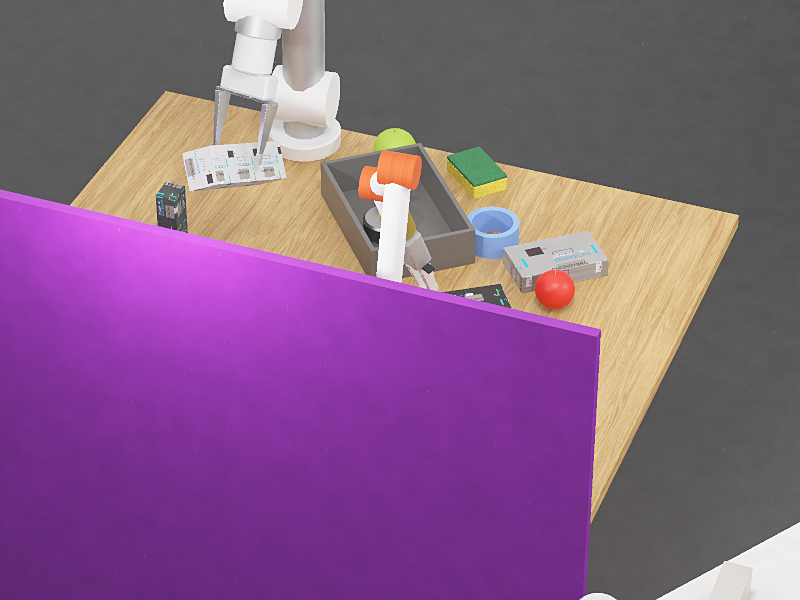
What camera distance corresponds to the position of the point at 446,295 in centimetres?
422.4

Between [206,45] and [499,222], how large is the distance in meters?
2.15

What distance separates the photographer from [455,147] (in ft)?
21.77

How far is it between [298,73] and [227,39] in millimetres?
1913

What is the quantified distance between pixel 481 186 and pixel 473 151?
10.7 centimetres

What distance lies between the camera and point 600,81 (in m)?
6.87

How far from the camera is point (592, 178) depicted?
21.417 feet

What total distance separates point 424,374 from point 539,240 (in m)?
0.73

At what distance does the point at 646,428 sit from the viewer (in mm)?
5784

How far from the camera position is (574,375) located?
13.785 ft

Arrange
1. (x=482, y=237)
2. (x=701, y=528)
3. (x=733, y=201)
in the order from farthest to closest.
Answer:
(x=733, y=201) → (x=701, y=528) → (x=482, y=237)

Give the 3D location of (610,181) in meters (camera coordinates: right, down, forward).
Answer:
(0.505, -0.285, 6.518)

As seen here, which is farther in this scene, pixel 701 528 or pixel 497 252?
pixel 701 528

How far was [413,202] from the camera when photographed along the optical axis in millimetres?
5124

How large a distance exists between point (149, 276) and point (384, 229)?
0.39m

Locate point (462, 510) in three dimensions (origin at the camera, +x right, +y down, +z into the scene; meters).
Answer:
(0.103, 0.346, 4.458)

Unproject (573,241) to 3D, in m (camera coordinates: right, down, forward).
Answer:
(0.318, -0.107, 4.968)

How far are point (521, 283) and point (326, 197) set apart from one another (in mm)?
452

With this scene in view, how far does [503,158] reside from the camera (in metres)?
6.60

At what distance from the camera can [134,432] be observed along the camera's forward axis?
4.64 meters

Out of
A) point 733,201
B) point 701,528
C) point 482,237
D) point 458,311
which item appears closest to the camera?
point 458,311

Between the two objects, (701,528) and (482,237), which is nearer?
(482,237)
